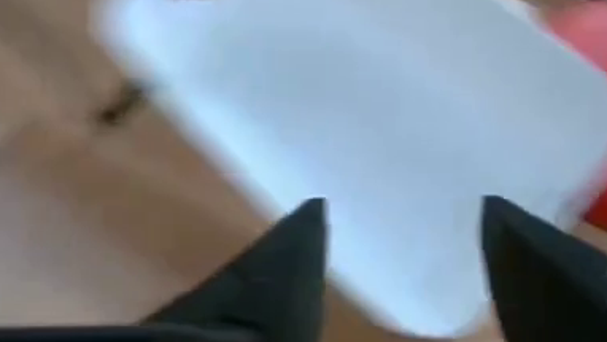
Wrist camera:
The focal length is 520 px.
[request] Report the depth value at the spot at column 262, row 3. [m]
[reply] About 0.266 meters
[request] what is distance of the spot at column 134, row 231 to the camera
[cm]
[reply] About 26.8 centimeters
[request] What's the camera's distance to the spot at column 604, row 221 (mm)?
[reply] About 259 millimeters
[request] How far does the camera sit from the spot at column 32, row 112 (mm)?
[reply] About 293 millimeters
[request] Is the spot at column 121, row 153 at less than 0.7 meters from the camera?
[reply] Yep
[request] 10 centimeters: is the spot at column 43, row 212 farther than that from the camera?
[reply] Yep
